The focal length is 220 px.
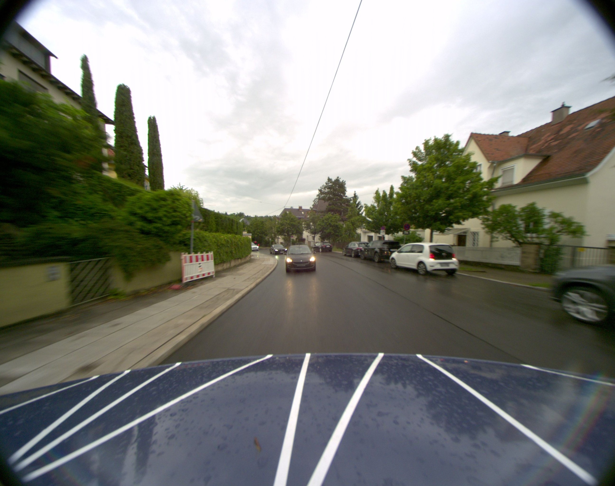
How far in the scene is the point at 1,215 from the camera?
3312mm

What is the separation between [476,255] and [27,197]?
19612 millimetres

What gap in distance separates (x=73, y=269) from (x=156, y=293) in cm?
195

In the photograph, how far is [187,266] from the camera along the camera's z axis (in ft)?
24.4

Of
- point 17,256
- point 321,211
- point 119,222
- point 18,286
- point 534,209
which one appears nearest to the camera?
point 18,286

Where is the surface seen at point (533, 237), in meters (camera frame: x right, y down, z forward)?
(14.17, -0.52, 13.62)

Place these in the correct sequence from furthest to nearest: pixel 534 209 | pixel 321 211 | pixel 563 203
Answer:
pixel 321 211 > pixel 563 203 > pixel 534 209

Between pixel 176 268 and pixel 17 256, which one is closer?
pixel 17 256

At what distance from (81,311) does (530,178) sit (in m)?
22.1

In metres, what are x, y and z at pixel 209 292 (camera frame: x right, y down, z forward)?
(-3.24, 1.55, 7.04)

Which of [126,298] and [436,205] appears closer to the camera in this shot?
[126,298]

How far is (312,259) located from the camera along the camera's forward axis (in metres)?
12.7

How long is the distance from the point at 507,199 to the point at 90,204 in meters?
22.5

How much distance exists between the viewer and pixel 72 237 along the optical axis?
19.4ft

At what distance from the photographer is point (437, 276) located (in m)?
10.2

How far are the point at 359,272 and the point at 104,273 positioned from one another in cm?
988

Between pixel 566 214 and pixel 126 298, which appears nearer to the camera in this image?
pixel 126 298

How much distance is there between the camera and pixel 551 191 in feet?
41.3

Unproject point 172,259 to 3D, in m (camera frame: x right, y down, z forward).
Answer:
(-4.82, 0.50, 7.61)

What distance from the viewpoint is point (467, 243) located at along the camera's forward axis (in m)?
17.9

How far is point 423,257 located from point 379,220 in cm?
1058

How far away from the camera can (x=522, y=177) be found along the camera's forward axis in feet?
46.4

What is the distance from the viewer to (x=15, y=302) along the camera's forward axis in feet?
11.9
